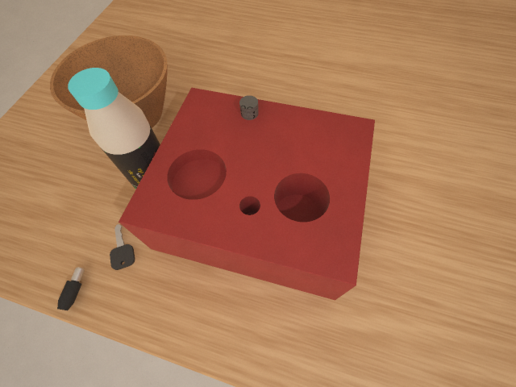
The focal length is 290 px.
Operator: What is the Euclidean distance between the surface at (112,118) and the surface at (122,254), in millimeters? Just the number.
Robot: 139
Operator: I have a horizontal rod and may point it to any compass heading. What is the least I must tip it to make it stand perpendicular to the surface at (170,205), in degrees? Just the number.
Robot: 90
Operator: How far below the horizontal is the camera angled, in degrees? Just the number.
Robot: 62
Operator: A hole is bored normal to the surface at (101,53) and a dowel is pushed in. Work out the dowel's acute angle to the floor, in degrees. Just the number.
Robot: 20
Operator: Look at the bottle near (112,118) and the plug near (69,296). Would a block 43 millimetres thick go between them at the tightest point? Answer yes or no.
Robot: yes
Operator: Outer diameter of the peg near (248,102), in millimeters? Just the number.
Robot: 18
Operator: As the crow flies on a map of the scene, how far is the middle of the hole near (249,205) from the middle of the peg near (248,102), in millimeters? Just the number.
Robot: 100
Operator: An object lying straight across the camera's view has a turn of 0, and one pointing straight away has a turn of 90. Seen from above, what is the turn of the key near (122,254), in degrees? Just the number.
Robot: 70
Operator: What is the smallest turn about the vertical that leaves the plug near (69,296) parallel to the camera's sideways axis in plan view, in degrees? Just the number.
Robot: 82
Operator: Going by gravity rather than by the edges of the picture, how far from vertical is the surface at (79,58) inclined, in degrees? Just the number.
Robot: 17
